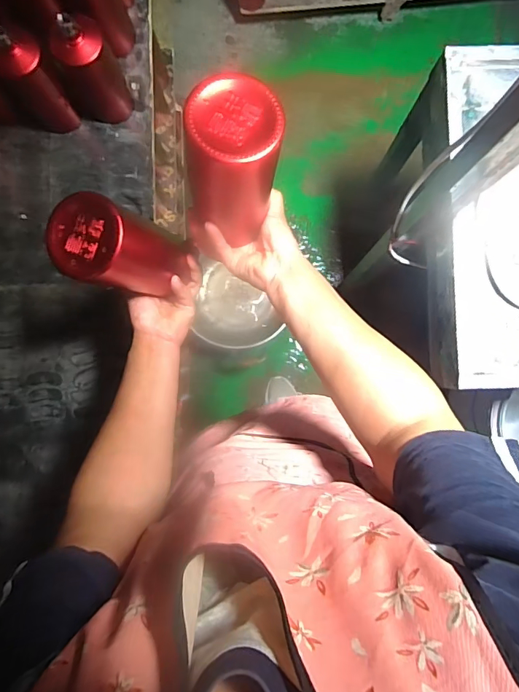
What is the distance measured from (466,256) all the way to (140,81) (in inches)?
27.23

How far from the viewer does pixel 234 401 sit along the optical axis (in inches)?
51.24

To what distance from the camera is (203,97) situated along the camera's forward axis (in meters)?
0.359

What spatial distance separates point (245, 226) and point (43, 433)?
2.000ft

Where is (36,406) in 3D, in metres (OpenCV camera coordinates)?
(-0.428, 0.115, 0.844)

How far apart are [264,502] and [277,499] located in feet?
0.034

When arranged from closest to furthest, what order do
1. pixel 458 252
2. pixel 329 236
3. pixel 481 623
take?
pixel 481 623
pixel 458 252
pixel 329 236

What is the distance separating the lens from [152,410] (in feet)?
1.615

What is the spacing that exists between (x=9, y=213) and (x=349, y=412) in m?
0.798

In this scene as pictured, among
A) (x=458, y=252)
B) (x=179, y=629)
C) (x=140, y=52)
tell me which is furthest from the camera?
(x=140, y=52)

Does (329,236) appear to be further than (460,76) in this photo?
Yes

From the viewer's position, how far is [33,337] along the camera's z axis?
0.855 m

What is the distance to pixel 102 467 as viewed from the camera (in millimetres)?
436

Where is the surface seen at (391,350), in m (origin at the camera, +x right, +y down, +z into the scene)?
(0.127, 0.004, 0.426)

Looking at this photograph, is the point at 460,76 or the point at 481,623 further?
the point at 460,76

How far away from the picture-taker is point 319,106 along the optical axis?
156.2 centimetres

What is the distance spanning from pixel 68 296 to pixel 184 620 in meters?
0.753

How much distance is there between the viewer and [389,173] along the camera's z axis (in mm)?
1069

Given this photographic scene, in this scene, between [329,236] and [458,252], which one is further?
[329,236]

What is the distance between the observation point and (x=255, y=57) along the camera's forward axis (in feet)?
4.772

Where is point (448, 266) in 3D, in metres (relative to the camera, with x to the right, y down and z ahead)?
(0.300, -0.126, 0.699)

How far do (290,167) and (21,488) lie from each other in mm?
1145

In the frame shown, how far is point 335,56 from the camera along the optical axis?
1490mm
